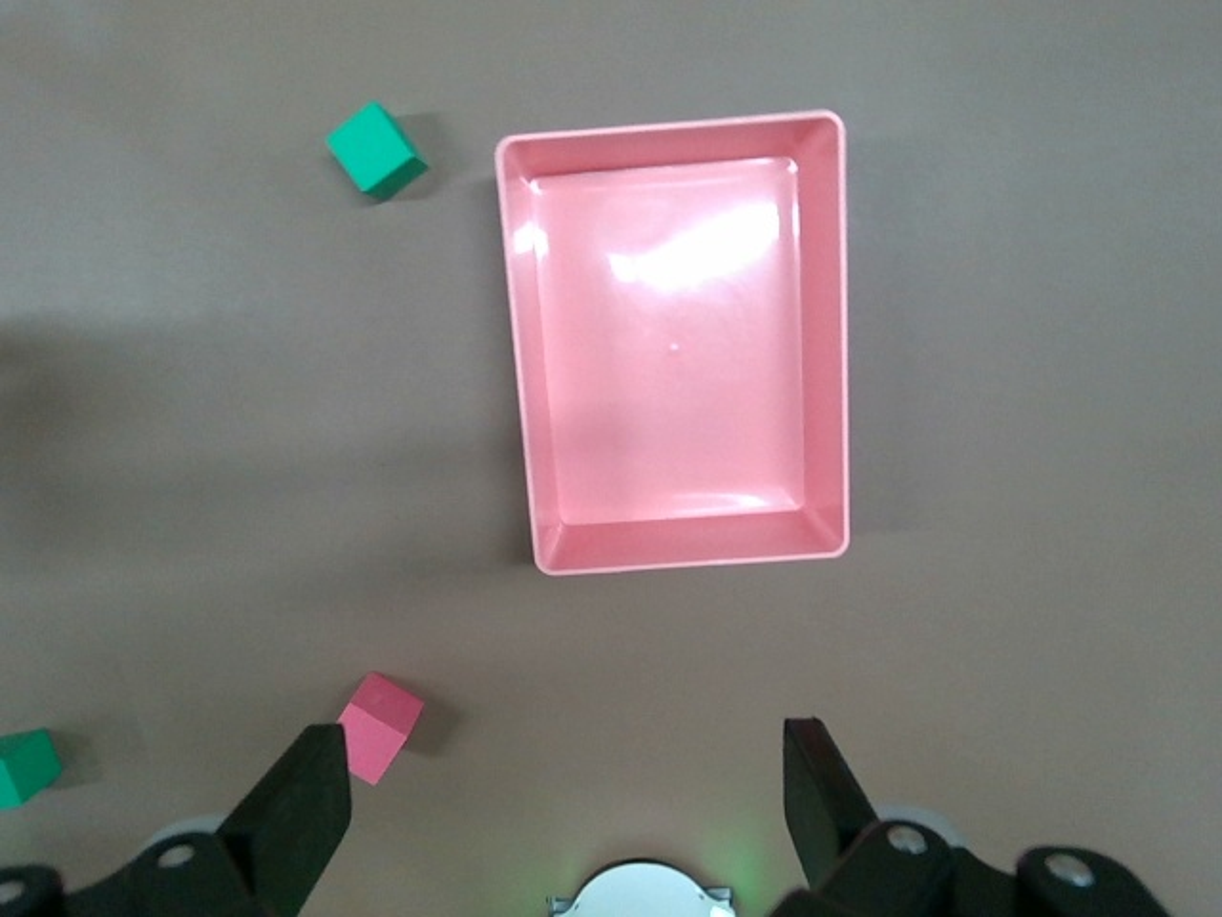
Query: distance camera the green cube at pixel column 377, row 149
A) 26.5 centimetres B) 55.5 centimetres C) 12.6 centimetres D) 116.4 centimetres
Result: B
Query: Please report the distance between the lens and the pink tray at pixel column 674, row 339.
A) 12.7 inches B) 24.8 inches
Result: B
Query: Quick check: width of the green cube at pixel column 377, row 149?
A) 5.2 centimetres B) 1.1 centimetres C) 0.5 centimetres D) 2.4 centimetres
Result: A
